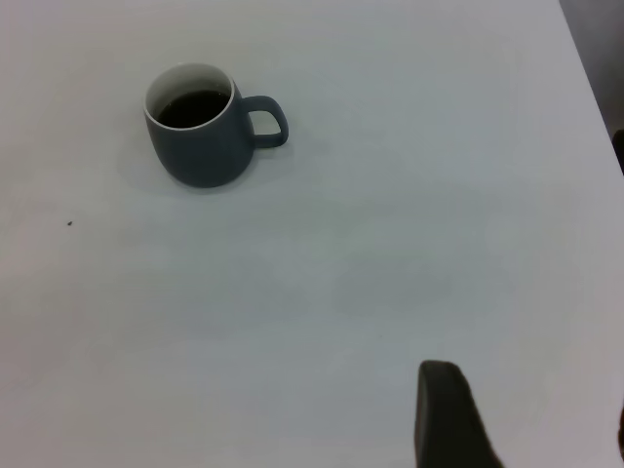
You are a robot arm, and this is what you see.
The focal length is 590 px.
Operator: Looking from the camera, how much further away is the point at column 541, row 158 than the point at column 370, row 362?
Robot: approx. 9.1 cm
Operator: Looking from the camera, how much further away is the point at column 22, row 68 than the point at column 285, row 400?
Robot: approx. 18.4 cm
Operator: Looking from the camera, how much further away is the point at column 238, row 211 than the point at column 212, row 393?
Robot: approx. 8.3 cm
